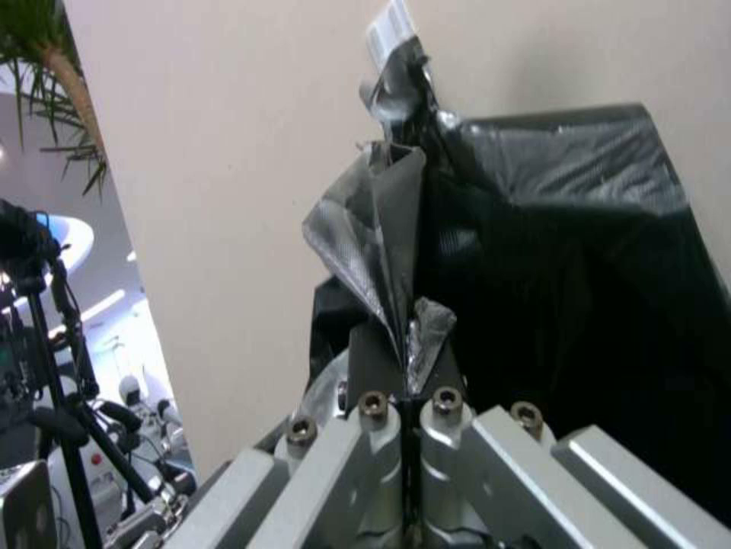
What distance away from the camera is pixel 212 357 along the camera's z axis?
1.823ft

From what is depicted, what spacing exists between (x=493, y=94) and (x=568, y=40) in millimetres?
57

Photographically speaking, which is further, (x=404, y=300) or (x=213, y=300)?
(x=213, y=300)

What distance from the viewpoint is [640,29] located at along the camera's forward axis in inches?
9.38

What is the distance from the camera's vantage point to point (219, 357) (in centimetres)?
54.4

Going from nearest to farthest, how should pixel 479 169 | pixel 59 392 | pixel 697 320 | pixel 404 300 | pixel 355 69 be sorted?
1. pixel 404 300
2. pixel 697 320
3. pixel 479 169
4. pixel 355 69
5. pixel 59 392

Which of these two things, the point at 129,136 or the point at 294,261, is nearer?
the point at 294,261

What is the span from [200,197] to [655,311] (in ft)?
1.743

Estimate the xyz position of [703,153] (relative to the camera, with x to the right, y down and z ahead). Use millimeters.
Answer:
(213, -57, 229)

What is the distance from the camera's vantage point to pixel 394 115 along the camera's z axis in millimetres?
262

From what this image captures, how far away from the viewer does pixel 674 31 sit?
0.753ft

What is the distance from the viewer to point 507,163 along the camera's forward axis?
0.237m

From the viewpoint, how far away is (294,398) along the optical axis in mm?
466

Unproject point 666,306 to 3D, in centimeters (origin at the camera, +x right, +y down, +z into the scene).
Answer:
(14.5, 1.1, 17.4)

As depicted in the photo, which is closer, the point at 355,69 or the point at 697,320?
the point at 697,320

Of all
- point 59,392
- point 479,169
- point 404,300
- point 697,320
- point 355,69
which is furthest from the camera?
point 59,392

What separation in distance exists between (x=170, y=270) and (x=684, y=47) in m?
0.638

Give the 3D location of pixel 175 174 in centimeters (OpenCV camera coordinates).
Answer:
(-29.6, -11.9, 57.9)

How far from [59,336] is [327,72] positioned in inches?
42.04

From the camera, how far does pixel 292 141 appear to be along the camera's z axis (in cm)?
41.1

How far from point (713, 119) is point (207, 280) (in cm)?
54.6

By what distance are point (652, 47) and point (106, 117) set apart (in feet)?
2.732

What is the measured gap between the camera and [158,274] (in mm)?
625
